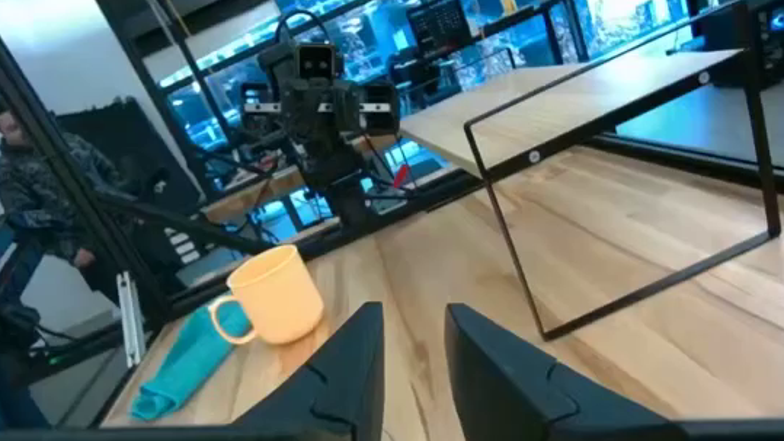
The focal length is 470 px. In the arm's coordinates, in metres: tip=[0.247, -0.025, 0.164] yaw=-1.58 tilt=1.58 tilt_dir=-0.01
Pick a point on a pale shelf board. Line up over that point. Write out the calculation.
Pale shelf board: at (616, 90)
Going straight down, the gripper lands: below the picture
Error right in the picture ≈ 0.170 m
Error up in the picture ≈ 0.279 m
Picture right, in the arm's axes = (cos(yaw), sin(yaw)) = (cos(-1.58), sin(-1.58)) = (-0.009, -1.000)
Picture up, in the arm's axes = (-sin(yaw), cos(yaw)) = (1.000, -0.009)
Move = error right × picture right + error up × picture up = 0.170 × (-0.009, -1.000) + 0.279 × (1.000, -0.009) = (0.277, -0.173) m
Goal = tip + move = (0.247, -0.025) + (0.277, -0.173) = (0.524, -0.198) m
Distance to move = √(0.277² + (-0.173)²) = 0.327 m
Lined up before the move (within 0.02 m)? 0.327 ≥ 0.02, so no
